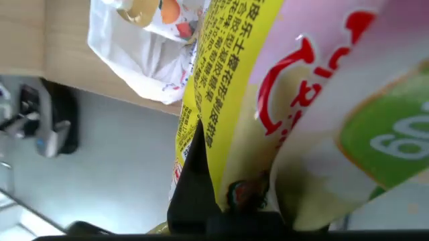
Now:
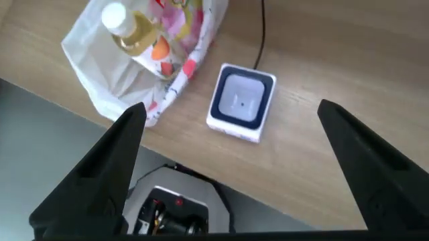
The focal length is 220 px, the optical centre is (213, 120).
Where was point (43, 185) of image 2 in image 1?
[129, 165]
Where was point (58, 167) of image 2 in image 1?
[135, 148]
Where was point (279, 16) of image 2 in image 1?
out of view
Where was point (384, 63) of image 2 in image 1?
out of view
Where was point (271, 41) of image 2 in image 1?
out of view
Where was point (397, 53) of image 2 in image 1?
out of view
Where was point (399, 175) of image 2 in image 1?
on the gripper
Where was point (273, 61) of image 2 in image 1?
out of view
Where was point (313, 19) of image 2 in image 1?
out of view
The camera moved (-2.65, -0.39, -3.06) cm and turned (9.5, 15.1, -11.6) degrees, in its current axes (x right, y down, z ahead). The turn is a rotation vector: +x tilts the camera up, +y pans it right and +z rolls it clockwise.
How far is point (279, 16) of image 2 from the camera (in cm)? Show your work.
In image 1: out of view, so can't triangulate
Depth ≈ 44.4 cm
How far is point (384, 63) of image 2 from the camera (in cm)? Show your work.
In image 1: out of view, so can't triangulate
Depth ≈ 39.0 cm
